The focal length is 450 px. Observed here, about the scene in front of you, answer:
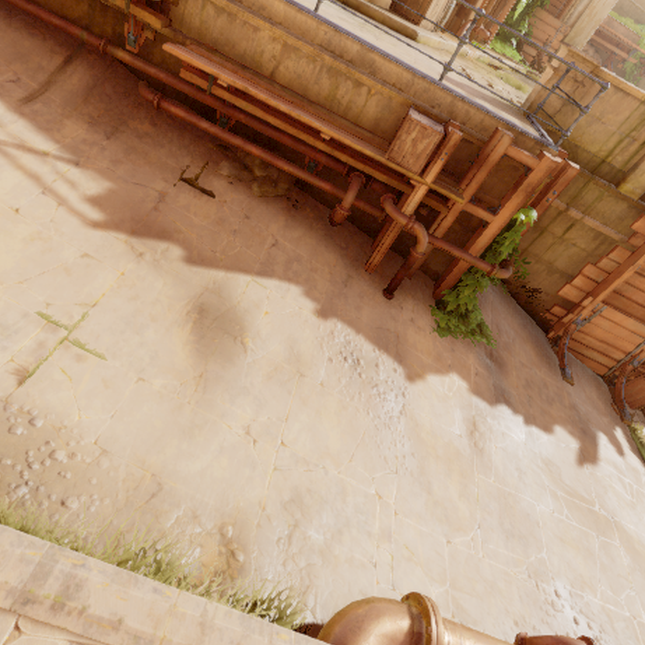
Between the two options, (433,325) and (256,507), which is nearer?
(256,507)

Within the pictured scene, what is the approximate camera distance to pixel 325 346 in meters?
6.44

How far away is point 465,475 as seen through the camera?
654 centimetres

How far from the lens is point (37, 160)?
18.2ft

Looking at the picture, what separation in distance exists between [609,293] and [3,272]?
10701 mm

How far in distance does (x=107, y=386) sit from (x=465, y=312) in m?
6.42

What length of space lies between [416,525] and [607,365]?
312 inches

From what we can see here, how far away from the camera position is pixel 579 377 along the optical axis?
10.2m

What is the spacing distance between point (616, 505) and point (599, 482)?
417 mm

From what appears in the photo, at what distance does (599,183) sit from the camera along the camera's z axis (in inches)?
346

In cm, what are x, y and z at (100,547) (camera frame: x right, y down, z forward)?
(-173, 174, 343)

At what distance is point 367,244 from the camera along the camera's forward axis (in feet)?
26.3

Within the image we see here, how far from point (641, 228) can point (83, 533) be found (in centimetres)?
1051

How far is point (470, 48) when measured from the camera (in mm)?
11723

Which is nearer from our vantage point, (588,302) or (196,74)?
(196,74)

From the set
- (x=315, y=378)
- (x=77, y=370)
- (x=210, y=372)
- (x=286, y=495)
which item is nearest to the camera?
(x=77, y=370)

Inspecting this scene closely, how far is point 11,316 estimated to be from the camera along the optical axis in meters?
4.29

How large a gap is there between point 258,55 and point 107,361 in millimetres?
4956

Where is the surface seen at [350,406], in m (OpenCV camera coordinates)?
(0.36, 1.13, 6.08)

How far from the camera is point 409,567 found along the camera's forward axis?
5.13 meters

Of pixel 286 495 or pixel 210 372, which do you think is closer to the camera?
pixel 286 495

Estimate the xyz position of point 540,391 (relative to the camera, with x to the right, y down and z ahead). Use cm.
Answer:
(428, 135, 900)

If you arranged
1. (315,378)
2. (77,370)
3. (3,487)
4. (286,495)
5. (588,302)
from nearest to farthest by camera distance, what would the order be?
1. (3,487)
2. (77,370)
3. (286,495)
4. (315,378)
5. (588,302)
